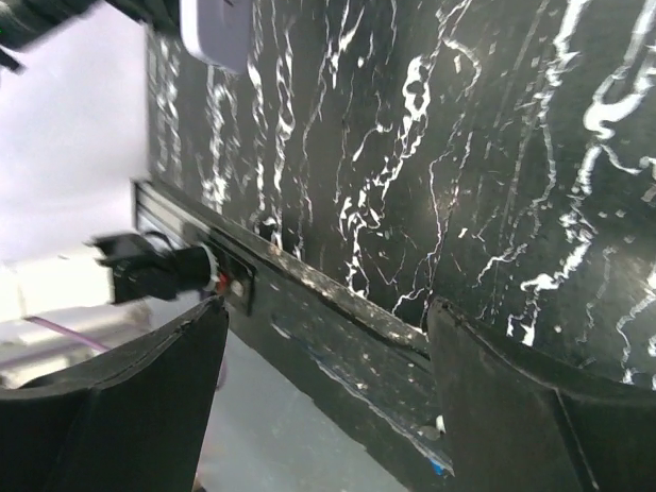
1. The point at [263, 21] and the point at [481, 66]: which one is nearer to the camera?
The point at [481, 66]
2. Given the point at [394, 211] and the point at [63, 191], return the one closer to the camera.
The point at [394, 211]
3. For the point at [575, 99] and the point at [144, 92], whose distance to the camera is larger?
The point at [144, 92]
